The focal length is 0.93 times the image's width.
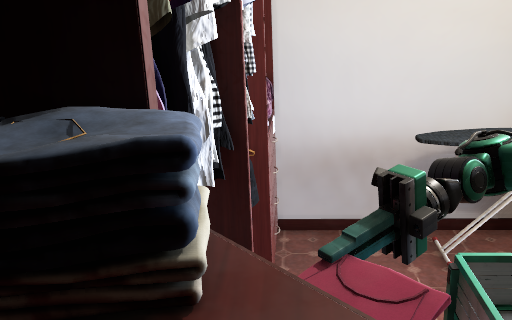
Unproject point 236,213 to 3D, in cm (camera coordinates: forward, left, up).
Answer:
(163.5, 6.7, -18.3)

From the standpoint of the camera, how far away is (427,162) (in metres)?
3.46

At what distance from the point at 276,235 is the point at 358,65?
1.32 metres

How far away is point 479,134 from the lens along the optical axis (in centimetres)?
77.4

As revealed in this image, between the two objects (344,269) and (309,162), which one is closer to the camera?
(344,269)

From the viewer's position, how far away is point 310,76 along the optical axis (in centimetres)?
334.5

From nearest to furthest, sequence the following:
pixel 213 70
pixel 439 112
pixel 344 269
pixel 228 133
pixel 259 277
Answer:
pixel 259 277
pixel 344 269
pixel 213 70
pixel 228 133
pixel 439 112

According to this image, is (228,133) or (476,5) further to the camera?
(476,5)

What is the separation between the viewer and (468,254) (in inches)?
49.03

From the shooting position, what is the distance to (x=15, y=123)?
0.45 meters

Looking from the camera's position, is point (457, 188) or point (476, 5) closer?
point (457, 188)

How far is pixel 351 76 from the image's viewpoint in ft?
10.90

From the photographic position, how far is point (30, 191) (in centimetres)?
33.9

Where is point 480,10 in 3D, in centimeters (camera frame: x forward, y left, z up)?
(313.1, -146.7, 97.7)

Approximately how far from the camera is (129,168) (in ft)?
1.09

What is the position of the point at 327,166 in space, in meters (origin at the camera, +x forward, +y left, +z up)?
(3.533, -0.527, -0.048)

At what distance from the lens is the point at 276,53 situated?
3316mm

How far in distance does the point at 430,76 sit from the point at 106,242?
10.720 ft

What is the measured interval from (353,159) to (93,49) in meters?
3.12

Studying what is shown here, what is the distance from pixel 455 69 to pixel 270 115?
51.98 inches

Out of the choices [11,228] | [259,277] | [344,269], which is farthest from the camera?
[344,269]

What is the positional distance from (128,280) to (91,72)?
0.866 ft

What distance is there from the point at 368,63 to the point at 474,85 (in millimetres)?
738
